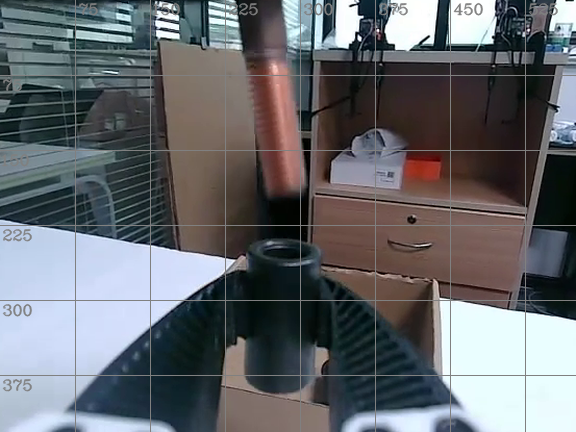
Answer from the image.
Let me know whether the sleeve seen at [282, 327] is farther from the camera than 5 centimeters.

Yes.

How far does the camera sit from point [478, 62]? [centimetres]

87.6

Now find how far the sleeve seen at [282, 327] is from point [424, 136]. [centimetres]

106.7

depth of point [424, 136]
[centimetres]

111.8

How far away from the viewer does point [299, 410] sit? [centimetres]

22.0

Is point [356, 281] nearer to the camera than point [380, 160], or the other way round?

point [356, 281]

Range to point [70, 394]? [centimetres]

28.7

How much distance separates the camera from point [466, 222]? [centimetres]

90.7

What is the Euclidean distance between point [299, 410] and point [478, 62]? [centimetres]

83.0

